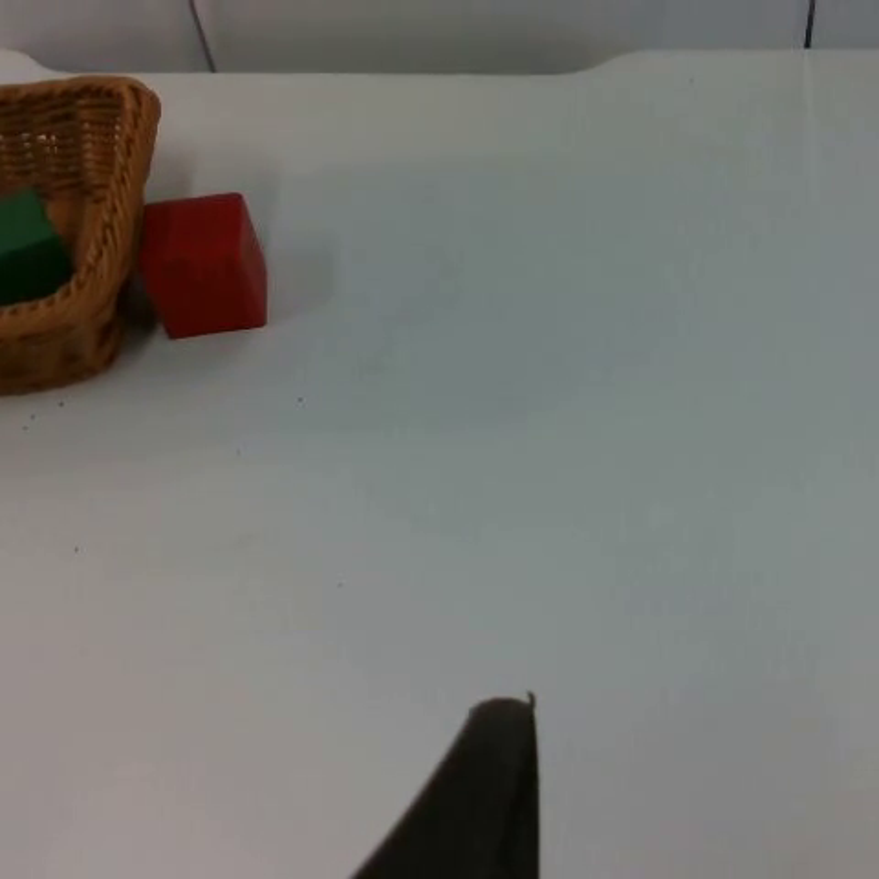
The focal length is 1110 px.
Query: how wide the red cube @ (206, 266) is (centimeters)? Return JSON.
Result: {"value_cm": 6.1}
